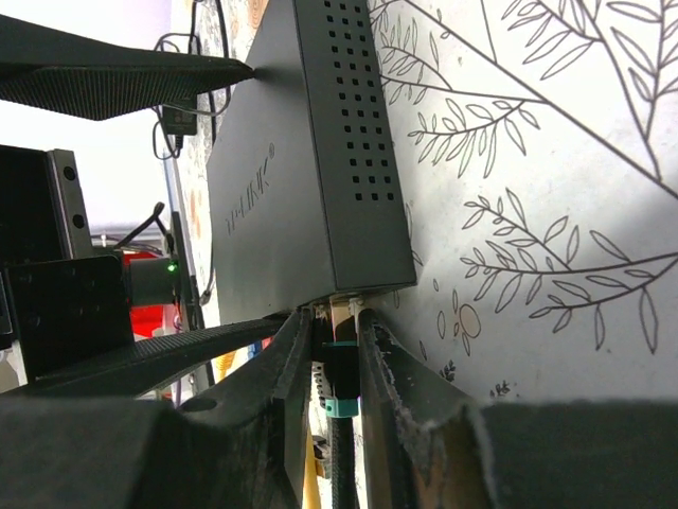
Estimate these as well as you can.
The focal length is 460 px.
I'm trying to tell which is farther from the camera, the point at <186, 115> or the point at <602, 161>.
the point at <186, 115>
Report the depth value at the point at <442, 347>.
around 4.7 in
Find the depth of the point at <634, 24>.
around 2.8 in
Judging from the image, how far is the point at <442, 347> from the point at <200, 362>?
around 3.2 in
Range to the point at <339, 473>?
around 5.2 in
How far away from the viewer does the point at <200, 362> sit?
around 6.0 in
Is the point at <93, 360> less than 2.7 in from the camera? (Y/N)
N
